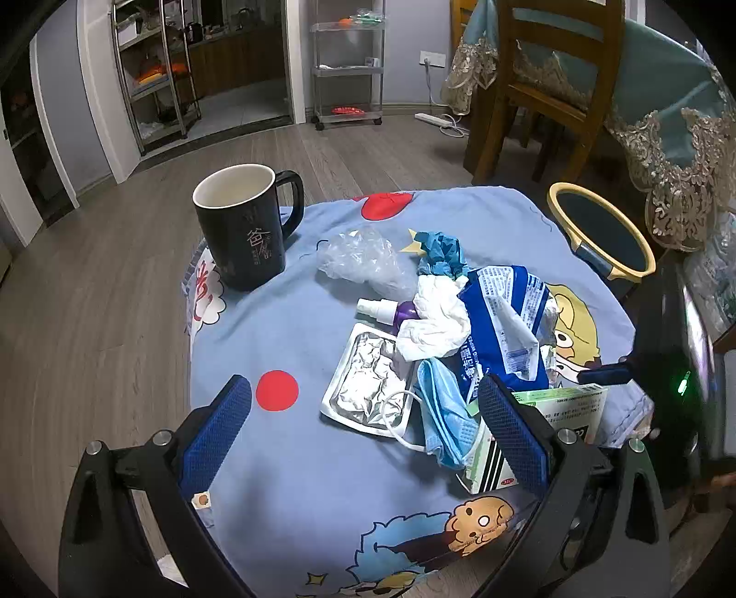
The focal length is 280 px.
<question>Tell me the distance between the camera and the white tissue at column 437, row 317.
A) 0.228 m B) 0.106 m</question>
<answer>A</answer>
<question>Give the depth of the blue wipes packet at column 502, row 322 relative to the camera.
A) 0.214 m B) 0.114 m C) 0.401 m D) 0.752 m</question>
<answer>A</answer>
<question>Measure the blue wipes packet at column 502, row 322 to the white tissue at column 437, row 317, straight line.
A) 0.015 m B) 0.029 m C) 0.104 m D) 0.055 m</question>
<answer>D</answer>
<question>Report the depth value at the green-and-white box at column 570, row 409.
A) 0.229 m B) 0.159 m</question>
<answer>B</answer>
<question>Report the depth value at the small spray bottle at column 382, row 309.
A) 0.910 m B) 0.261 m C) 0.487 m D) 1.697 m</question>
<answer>B</answer>
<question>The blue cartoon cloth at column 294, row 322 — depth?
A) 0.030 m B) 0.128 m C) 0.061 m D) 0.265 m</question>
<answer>D</answer>
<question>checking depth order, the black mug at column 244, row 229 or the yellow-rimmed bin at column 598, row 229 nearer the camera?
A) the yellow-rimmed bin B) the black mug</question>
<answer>B</answer>
